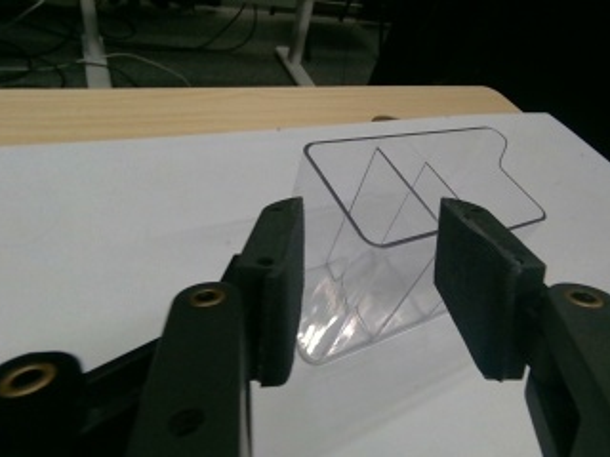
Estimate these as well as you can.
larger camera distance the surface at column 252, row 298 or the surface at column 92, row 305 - The surface at column 92, row 305.
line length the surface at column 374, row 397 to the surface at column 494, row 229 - 6 inches.
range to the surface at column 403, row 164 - 9 inches.
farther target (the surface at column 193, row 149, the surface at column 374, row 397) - The surface at column 193, row 149.
